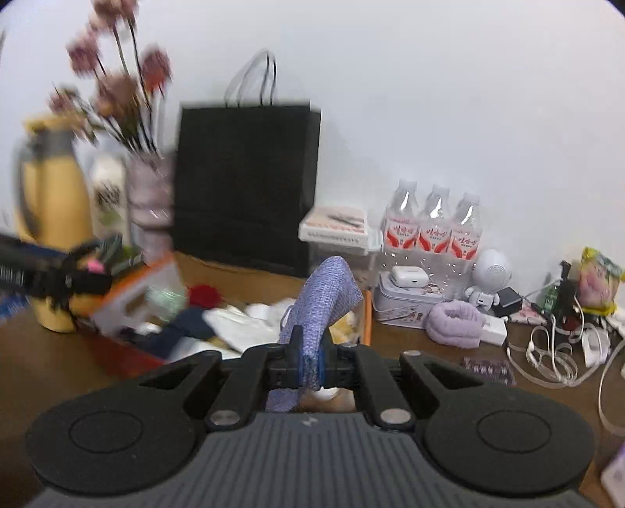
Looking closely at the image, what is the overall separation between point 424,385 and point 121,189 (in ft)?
1.93

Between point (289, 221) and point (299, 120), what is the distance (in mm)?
155

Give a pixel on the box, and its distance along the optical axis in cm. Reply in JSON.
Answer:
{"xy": [366, 317], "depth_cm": 34.8}

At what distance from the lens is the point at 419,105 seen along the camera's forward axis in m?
0.43

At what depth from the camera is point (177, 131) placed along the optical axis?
0.48m

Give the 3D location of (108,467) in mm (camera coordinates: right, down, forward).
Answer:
(-36, 36, 32)

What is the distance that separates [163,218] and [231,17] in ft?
1.43

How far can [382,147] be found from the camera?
1.576 ft

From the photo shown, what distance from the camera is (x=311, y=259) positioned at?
46.4cm

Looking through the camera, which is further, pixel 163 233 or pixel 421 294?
pixel 163 233

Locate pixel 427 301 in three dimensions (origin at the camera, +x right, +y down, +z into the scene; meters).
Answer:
(0.178, 0.061, 0.429)

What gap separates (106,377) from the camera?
0.27 meters

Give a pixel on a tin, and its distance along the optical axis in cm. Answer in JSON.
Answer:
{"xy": [406, 301], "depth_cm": 43.5}

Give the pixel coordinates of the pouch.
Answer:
[326, 289]

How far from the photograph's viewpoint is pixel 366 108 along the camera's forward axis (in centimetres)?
45.8

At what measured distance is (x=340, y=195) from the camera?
530 millimetres

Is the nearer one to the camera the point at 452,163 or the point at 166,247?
the point at 452,163

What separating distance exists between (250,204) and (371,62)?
0.33 meters

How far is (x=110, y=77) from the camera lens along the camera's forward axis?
0.32 meters

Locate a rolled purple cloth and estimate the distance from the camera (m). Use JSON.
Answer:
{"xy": [455, 324], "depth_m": 0.388}
